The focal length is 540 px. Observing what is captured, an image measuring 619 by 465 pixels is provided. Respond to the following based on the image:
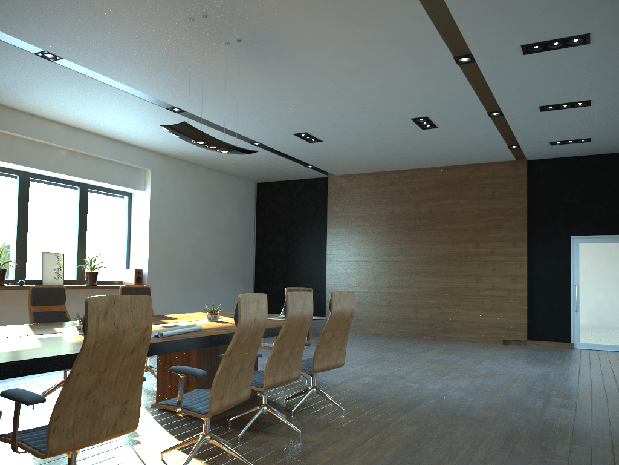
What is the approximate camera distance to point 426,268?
38.0 feet

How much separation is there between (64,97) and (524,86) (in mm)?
6194

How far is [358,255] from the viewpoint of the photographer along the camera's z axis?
1234cm

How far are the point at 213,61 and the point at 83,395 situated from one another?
4.67 m

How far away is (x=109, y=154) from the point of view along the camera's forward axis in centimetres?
967

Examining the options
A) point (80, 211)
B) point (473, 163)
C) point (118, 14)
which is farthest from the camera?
point (473, 163)

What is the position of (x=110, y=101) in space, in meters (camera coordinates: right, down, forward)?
(-2.84, -2.22, 7.64)

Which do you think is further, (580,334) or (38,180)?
(580,334)

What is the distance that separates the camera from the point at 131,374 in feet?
9.03

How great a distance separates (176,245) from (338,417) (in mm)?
7323

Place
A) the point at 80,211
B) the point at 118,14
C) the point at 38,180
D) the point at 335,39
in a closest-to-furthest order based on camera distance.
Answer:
the point at 118,14
the point at 335,39
the point at 38,180
the point at 80,211

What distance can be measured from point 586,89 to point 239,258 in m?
8.54

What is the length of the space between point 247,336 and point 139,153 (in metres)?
7.92

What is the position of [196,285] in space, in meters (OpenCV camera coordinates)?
(-2.48, 0.62, 11.79)

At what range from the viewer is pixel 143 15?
5127 mm

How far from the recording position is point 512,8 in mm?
4874

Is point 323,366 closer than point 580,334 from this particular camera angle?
Yes

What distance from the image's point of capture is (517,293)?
421 inches

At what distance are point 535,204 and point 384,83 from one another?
5438 mm

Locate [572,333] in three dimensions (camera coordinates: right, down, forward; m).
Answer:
(5.05, 1.47, 10.27)

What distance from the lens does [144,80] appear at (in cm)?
680

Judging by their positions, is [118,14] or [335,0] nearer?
[335,0]

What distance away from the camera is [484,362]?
323 inches
